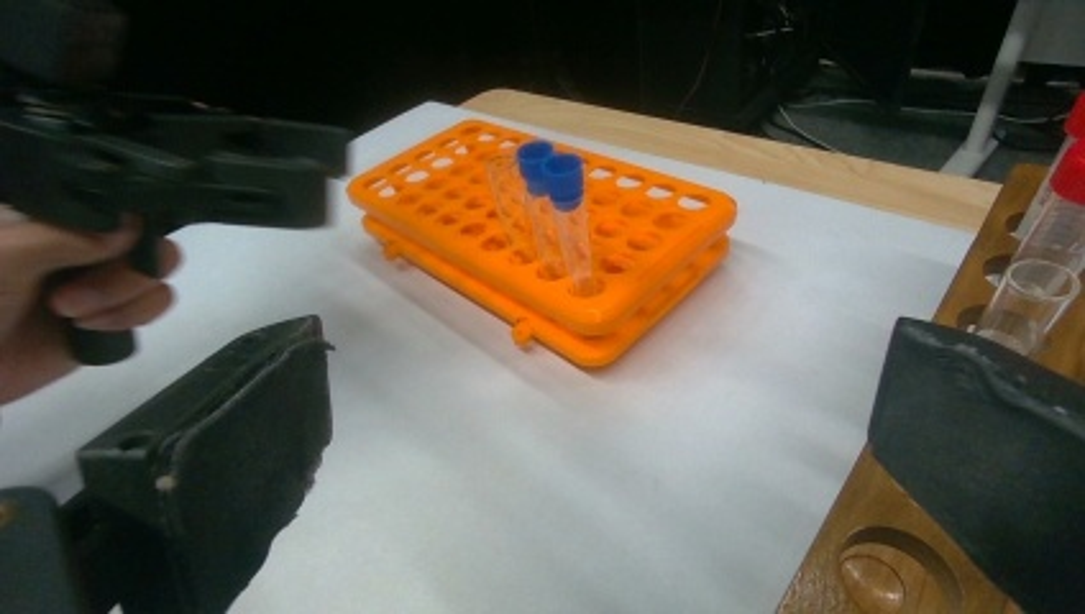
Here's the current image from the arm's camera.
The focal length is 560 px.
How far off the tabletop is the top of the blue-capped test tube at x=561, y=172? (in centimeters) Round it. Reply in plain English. It reaches 12 centimeters.
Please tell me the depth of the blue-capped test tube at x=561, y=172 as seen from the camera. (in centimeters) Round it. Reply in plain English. It's 22 centimeters away.
